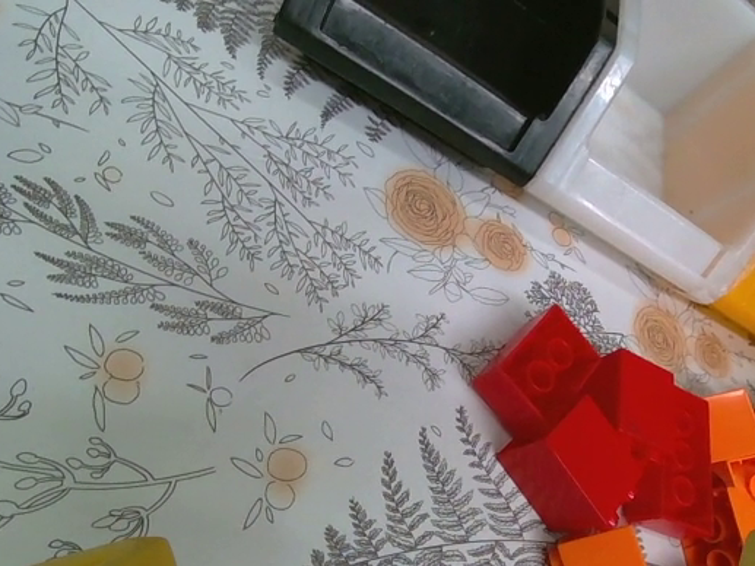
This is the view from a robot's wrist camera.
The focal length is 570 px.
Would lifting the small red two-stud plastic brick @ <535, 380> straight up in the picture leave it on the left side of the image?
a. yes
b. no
b.
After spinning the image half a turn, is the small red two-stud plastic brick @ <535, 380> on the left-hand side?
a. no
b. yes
b.
